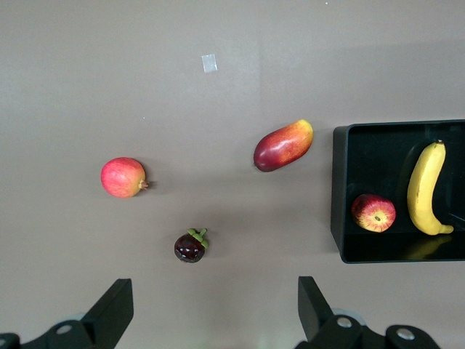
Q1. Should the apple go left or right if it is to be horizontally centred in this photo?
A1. left

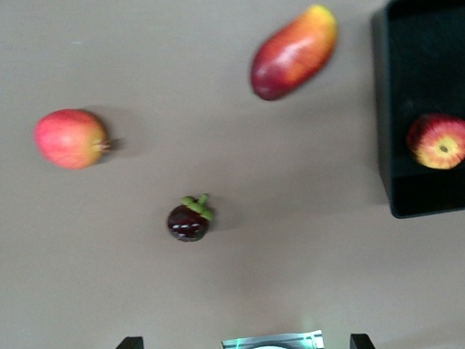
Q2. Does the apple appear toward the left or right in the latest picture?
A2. right

